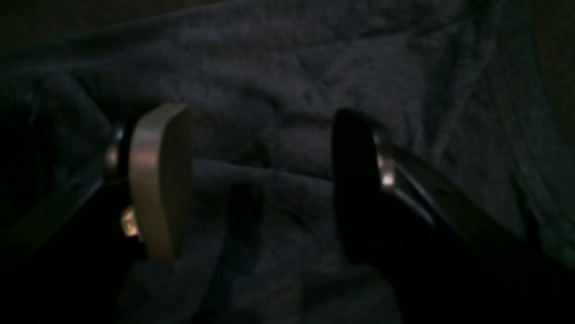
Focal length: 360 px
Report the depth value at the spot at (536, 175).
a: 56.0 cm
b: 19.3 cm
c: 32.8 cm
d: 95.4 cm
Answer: b
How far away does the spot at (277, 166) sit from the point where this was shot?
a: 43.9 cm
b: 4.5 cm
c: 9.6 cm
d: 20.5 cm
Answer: d
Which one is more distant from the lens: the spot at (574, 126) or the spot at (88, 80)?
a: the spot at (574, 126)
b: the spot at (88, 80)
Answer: b
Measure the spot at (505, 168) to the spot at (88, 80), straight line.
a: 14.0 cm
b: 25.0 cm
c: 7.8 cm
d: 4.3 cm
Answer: b
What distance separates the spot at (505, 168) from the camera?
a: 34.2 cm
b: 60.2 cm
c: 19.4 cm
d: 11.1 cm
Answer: c
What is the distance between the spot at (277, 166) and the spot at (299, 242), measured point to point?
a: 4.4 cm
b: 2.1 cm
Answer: a
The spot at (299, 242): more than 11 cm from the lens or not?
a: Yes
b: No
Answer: a
